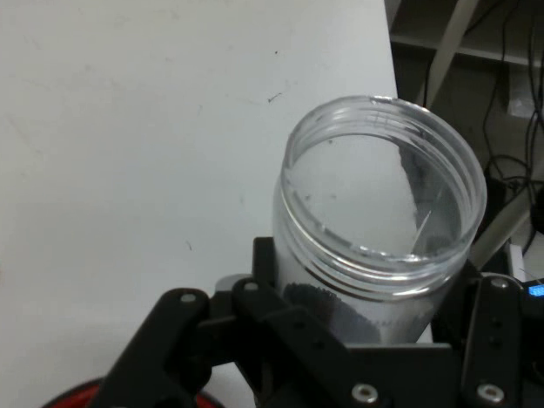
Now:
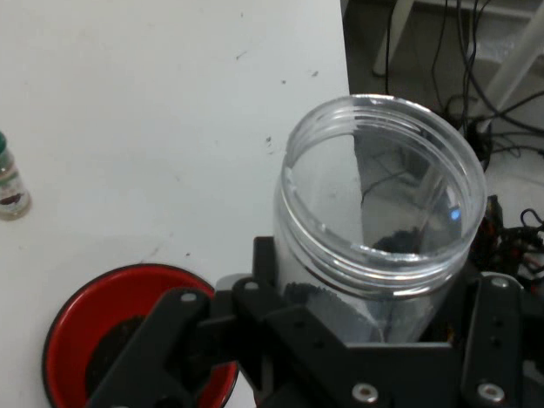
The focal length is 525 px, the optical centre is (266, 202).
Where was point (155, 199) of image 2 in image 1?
[158, 272]
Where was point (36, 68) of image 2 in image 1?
[27, 105]
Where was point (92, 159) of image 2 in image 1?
[83, 218]
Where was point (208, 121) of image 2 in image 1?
[231, 174]
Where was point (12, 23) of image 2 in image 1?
[6, 53]
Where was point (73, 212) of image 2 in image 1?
[51, 287]
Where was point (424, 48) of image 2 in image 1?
[465, 103]
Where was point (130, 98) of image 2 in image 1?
[138, 144]
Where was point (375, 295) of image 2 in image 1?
moved
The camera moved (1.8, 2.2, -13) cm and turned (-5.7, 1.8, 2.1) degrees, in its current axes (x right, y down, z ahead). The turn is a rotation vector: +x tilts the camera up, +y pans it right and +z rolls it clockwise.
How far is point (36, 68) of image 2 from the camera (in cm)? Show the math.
In image 1: (27, 105)
Lens distortion: small
Without the rotation = (27, 105) rotated by (5.7, -1.8, -2.1) degrees = (-4, 57)
Disparity in x = -4 - 36 = -40 px
Pixels from centre = -4 - 266 = -270 px
Depth = (focal length × move right - pixels from centre × move ahead) / disparity = (525 × 1.8 - (-270) × (-13)) / (-40) = (945 - 3510) / (-40) = -2565 / (-40) = 64.1 cm
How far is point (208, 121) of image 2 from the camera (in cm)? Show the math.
In image 1: (231, 174)
Lens distortion: small
Without the rotation = (231, 174) rotated by (5.7, -1.8, -2.1) degrees = (212, 123)
Disparity in x = 212 - 208 = 4 px, too small to triangulate
Depth by eye ≈ 62.9 cm
